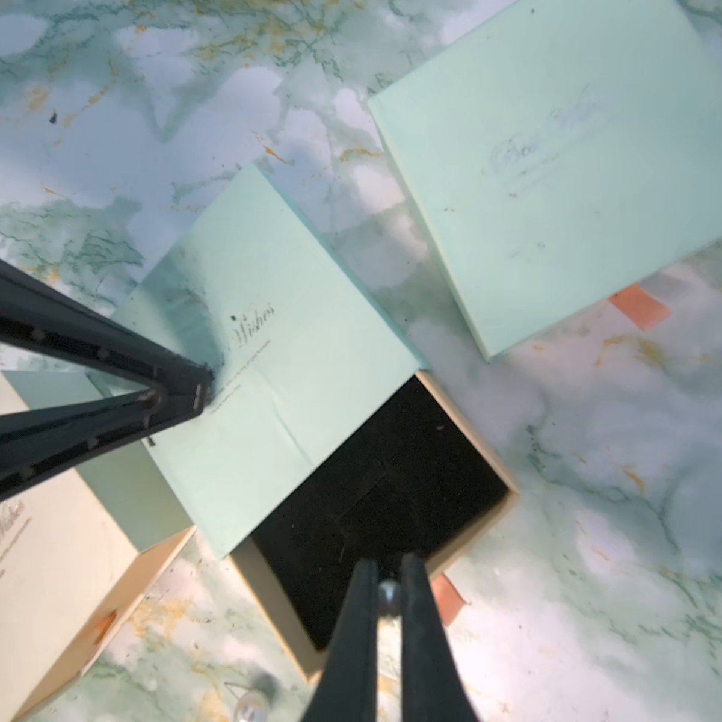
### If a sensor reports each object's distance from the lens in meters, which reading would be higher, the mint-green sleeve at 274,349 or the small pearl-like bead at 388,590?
The mint-green sleeve

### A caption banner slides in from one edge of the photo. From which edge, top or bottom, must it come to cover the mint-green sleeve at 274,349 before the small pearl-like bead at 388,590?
Top

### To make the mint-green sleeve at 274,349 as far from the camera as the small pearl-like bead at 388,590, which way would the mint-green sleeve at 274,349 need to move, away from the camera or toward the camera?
Toward the camera

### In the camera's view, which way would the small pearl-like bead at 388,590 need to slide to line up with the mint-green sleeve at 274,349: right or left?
Left

